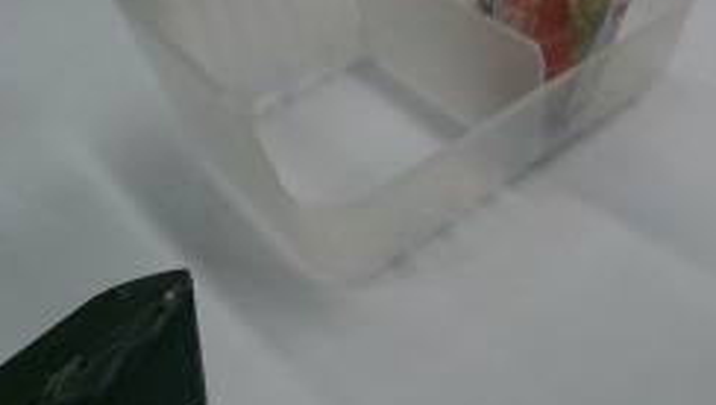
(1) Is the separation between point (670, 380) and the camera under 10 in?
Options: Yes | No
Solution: Yes
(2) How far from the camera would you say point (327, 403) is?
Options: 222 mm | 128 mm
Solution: 222 mm
